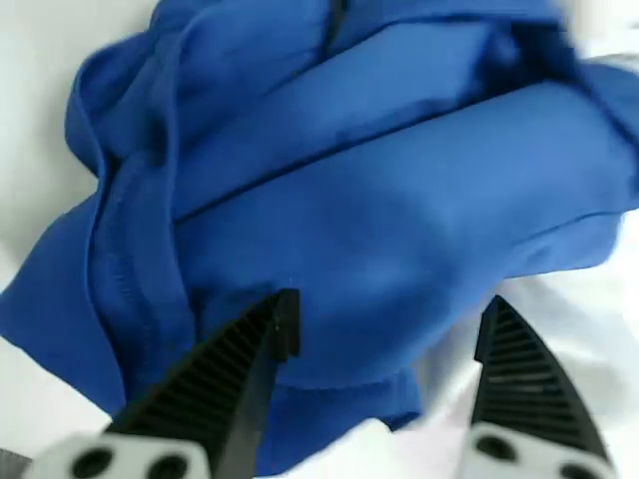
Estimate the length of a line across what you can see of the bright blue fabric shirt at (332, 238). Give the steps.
Physical size ≈ 18.4 cm
Edges: (41, 238), (615, 238)
Size in the image = 615 - 41 = 574 px
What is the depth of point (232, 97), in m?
0.135
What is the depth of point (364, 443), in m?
0.222
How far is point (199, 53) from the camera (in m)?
0.128
